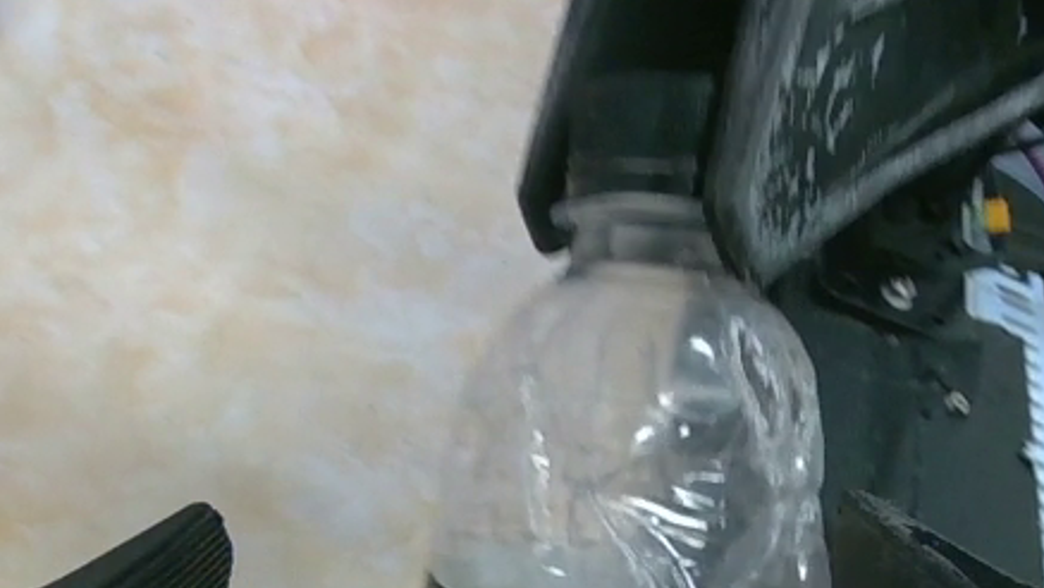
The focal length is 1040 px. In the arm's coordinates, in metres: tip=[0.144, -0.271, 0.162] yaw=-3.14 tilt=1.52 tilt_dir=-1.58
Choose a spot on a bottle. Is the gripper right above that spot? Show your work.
Bottle: pixel (634, 507)
Where the gripper would land: (527, 519)
Offset right in the picture ≈ 0.006 m
Offset up in the picture ≈ -0.013 m
Picture right, in the arm's axes = (cos(yaw), sin(yaw)) = (cos(-3.14), sin(-3.14)) = (-1.000, -0.002)
Picture up, in the arm's axes = (-sin(yaw), cos(yaw)) = (0.002, -1.000)
Move = offset right × picture right + offset up × picture up = 0.006 × (-1.000, -0.002) + (-0.013) × (0.002, -1.000) = (-0.006, 0.013) m
Goal = tip + move = (0.144, -0.271) + (-0.006, 0.013) = (0.138, -0.258) m
Distance to move = √((-0.006)² + 0.013²) = 0.014 m
Lined up (within 0.02 m)? 0.014 < 0.02, so yes
